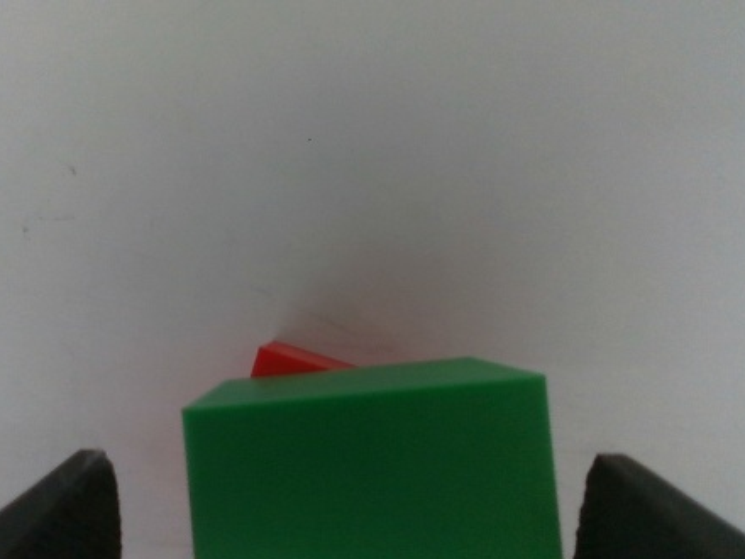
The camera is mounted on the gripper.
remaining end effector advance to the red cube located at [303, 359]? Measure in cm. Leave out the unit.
8.1
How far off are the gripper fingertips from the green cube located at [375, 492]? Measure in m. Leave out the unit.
0.010
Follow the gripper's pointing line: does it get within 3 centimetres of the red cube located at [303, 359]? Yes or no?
yes
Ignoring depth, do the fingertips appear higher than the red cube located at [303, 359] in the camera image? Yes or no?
no
